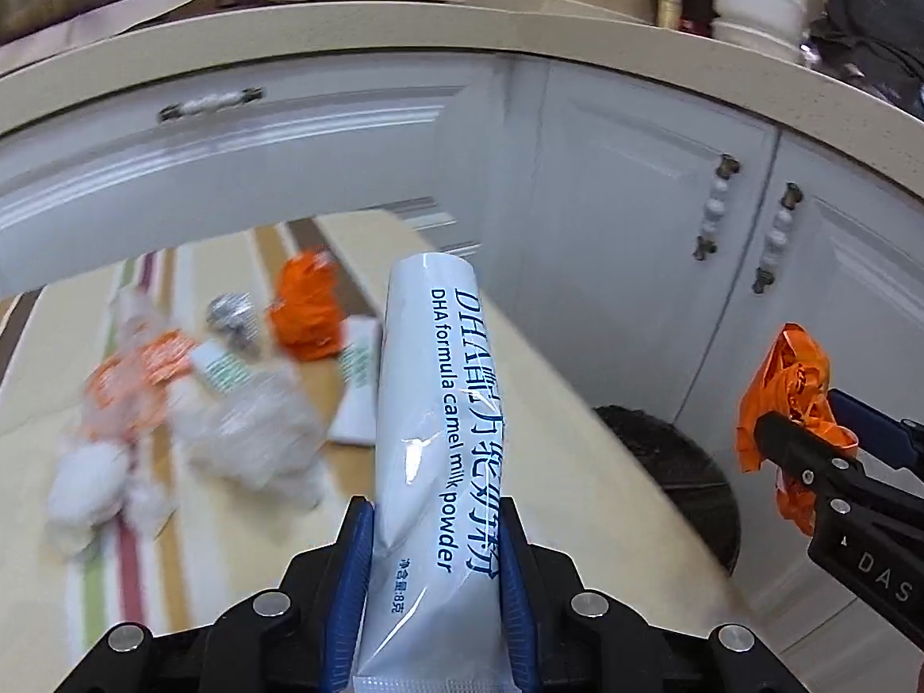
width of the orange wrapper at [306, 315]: 1.5 in
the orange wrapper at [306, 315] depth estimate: 10.0 in
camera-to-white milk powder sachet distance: 3.6 in
